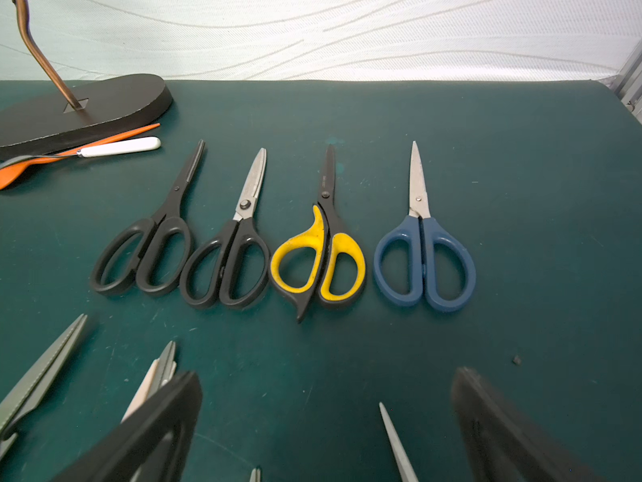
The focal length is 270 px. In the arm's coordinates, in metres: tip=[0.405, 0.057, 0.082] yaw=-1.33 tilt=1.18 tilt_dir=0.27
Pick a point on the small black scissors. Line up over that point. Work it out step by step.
Small black scissors: pixel (232, 239)
Spot straight below the gripper: (321, 428)
Offset right in the picture ≈ -0.071 m
Offset up in the picture ≈ 0.118 m
Picture right, in the arm's axes = (cos(yaw), sin(yaw)) = (cos(-1.33), sin(-1.33)) = (0.238, -0.971)
Picture up, in the arm's axes = (-sin(yaw), cos(yaw)) = (0.971, 0.238)
Move = offset right × picture right + offset up × picture up = -0.071 × (0.238, -0.971) + 0.118 × (0.971, 0.238) = (0.098, 0.097) m
Goal = tip + move = (0.405, 0.057) + (0.098, 0.097) = (0.503, 0.154) m
Distance to move = √(0.098² + 0.097²) = 0.138 m
Lined up to begin with (within 0.02 m)? 0.138 ≥ 0.02, so no
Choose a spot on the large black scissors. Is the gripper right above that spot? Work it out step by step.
Large black scissors: pixel (165, 225)
Spot straight below the gripper: (321, 428)
Offset right in the picture ≈ -0.133 m
Offset up in the picture ≈ 0.136 m
Picture right, in the arm's axes = (cos(yaw), sin(yaw)) = (cos(-1.33), sin(-1.33)) = (0.238, -0.971)
Picture up, in the arm's axes = (-sin(yaw), cos(yaw)) = (0.971, 0.238)
Move = offset right × picture right + offset up × picture up = -0.133 × (0.238, -0.971) + 0.136 × (0.971, 0.238) = (0.100, 0.162) m
Goal = tip + move = (0.405, 0.057) + (0.100, 0.162) = (0.505, 0.219) m
Distance to move = √(0.100² + 0.162²) = 0.190 m
Lined up (within 0.02 m)? 0.190 ≥ 0.02, so no
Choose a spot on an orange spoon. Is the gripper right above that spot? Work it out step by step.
Orange spoon: pixel (3, 178)
Spot straight below the gripper: (321, 428)
Offset right in the picture ≈ -0.343 m
Offset up in the picture ≈ 0.209 m
Picture right, in the arm's axes = (cos(yaw), sin(yaw)) = (cos(-1.33), sin(-1.33)) = (0.238, -0.971)
Picture up, in the arm's axes = (-sin(yaw), cos(yaw)) = (0.971, 0.238)
Move = offset right × picture right + offset up × picture up = -0.343 × (0.238, -0.971) + 0.209 × (0.971, 0.238) = (0.121, 0.383) m
Goal = tip + move = (0.405, 0.057) + (0.121, 0.383) = (0.526, 0.440) m
Distance to move = √(0.121² + 0.383²) = 0.402 m
Lined up (within 0.02 m)? 0.402 ≥ 0.02, so no
